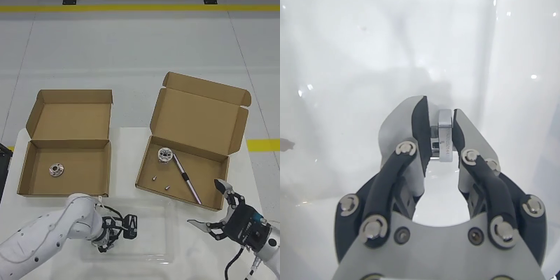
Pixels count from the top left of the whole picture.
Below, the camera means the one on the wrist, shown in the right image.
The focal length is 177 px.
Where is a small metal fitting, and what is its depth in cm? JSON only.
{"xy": [445, 142], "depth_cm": 12.5}
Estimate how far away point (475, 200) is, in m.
0.084
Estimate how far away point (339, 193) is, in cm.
15.4
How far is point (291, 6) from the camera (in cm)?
9.1
